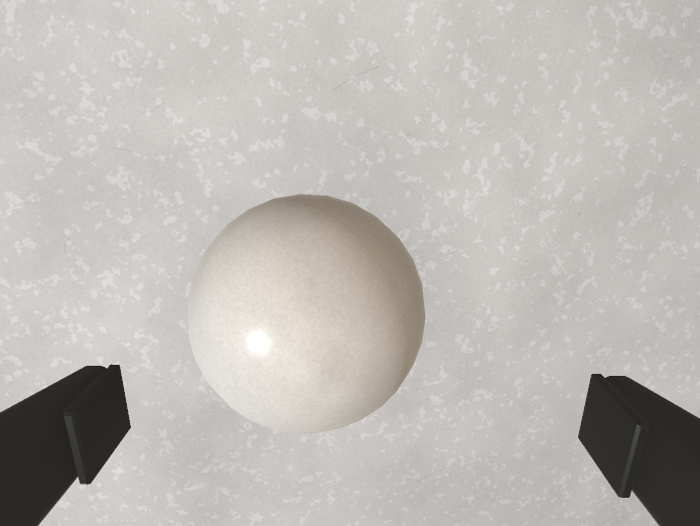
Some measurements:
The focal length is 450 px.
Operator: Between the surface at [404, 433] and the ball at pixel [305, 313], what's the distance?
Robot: About 0.112 m
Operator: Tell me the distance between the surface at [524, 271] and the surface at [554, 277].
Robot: About 0.013 m
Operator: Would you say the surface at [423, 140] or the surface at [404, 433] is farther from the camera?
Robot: The surface at [404, 433]
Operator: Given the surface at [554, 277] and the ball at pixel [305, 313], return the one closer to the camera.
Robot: The ball at pixel [305, 313]
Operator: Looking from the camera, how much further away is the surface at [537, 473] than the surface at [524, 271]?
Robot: About 0.029 m
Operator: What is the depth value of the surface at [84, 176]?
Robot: About 0.144 m
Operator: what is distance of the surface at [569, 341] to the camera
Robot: About 0.182 m
